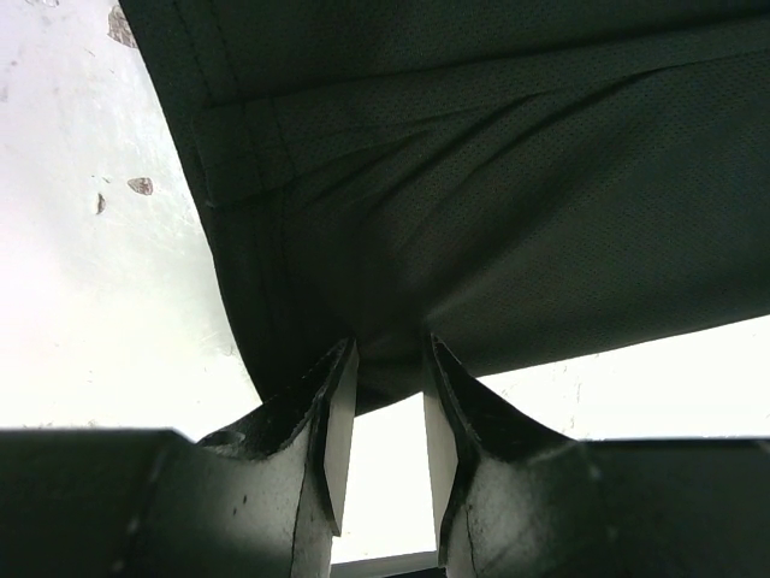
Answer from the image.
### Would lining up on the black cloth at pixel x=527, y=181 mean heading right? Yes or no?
Yes.

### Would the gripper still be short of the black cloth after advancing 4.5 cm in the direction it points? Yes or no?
No.

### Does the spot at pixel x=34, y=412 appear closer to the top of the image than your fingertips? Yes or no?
No.

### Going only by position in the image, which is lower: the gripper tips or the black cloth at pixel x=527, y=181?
The gripper tips.

